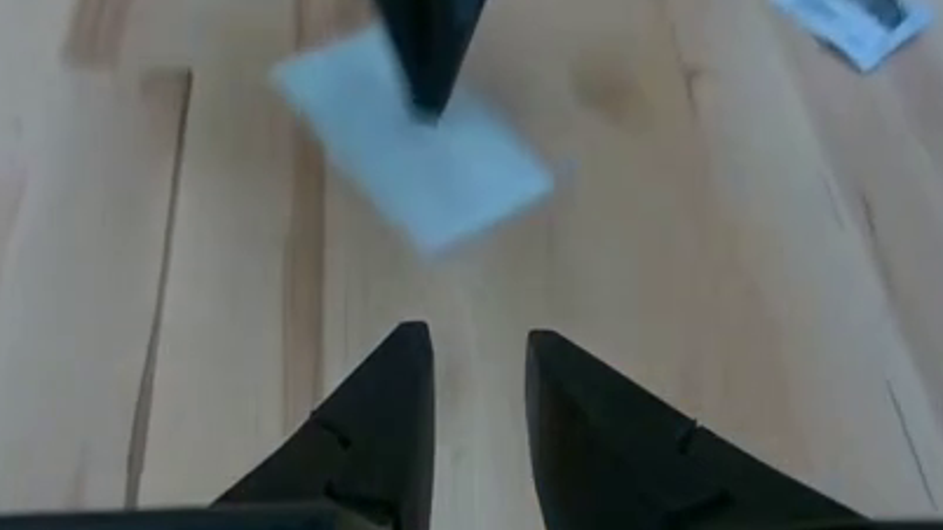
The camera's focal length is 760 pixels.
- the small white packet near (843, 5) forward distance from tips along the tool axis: 23.1 centimetres
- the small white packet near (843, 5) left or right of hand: right
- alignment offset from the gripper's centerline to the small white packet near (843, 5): right 16.6 centimetres and up 3.5 centimetres
